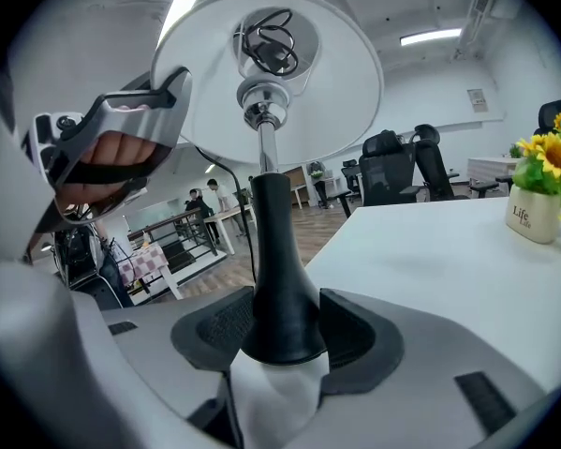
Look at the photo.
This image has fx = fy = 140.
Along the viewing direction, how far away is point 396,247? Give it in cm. 21.7 cm
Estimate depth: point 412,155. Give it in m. 0.739 m
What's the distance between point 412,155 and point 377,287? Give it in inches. 46.4 in
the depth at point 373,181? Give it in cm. 107.4 cm
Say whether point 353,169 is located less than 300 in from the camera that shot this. Yes
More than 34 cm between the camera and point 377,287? No
